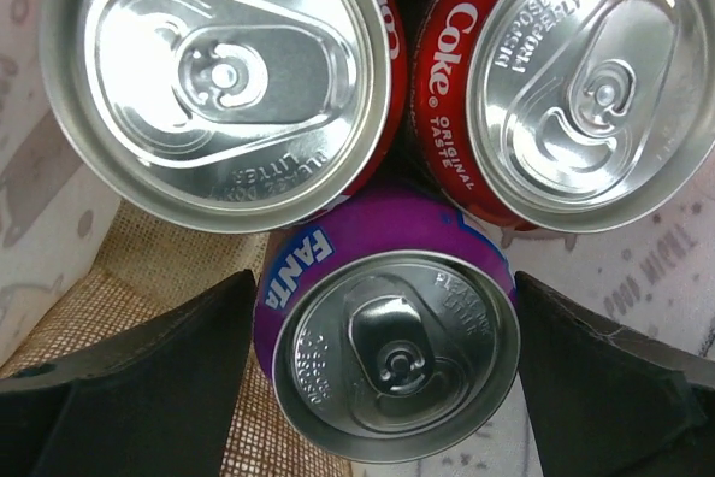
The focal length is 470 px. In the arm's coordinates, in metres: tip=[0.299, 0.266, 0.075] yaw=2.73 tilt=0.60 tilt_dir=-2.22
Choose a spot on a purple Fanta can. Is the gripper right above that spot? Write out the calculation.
Purple Fanta can: pixel (391, 342)
Where the gripper would land: (379, 288)
Gap right in the image ~ -0.006 m (as if seen from straight overhead; perspective puts the point's pixel right of the landing spot)
Gap up in the image ~ 0.011 m (as if seen from straight overhead; perspective puts the point's pixel below the landing spot)
Image right, in the arm's axes = (cos(yaw), sin(yaw)) = (cos(2.73), sin(2.73)) = (-0.916, 0.400)
Image up, in the arm's axes = (-sin(yaw), cos(yaw)) = (-0.400, -0.916)
Move = gap right * image right + gap up * image up = -0.006 * (-0.916, 0.400) + 0.011 * (-0.400, -0.916) = (0.001, -0.012) m
Goal = tip + move = (0.299, 0.266) + (0.001, -0.012) = (0.300, 0.254) m
Distance to move = sqrt(0.001**2 + (-0.012)**2) = 0.012 m
Lined up (within 0.02 m)? 0.012 < 0.02, so yes
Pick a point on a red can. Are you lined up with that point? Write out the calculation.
Red can: pixel (223, 77)
Where the gripper would land: (379, 288)
Gap right in the image ~ -0.034 m
Gap up in the image ~ 0.062 m
Image right, in the arm's axes = (cos(yaw), sin(yaw)) = (cos(2.73), sin(2.73)) = (-0.916, 0.400)
Image up, in the arm's axes = (-sin(yaw), cos(yaw)) = (-0.400, -0.916)
Move = gap right * image right + gap up * image up = -0.034 * (-0.916, 0.400) + 0.062 * (-0.400, -0.916) = (0.006, -0.070) m
Goal = tip + move = (0.299, 0.266) + (0.006, -0.070) = (0.305, 0.196) m
Distance to move = sqrt(0.006**2 + (-0.070)**2) = 0.070 m
Lined up (within 0.02 m)? 0.070 >= 0.02, so no
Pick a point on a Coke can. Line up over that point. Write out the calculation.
Coke can: pixel (584, 77)
Where the gripper would land: (379, 288)
Gap right in the image ~ 0.028 m
Gap up in the image ~ 0.063 m
Image right, in the arm's axes = (cos(yaw), sin(yaw)) = (cos(2.73), sin(2.73)) = (-0.916, 0.400)
Image up, in the arm's axes = (-sin(yaw), cos(yaw)) = (-0.400, -0.916)
Move = gap right * image right + gap up * image up = 0.028 * (-0.916, 0.400) + 0.063 * (-0.400, -0.916) = (-0.051, -0.047) m
Goal = tip + move = (0.299, 0.266) + (-0.051, -0.047) = (0.248, 0.219) m
Distance to move = sqrt((-0.051)**2 + (-0.047)**2) = 0.069 m
Lined up to begin with (within 0.02 m)? 0.069 >= 0.02, so no
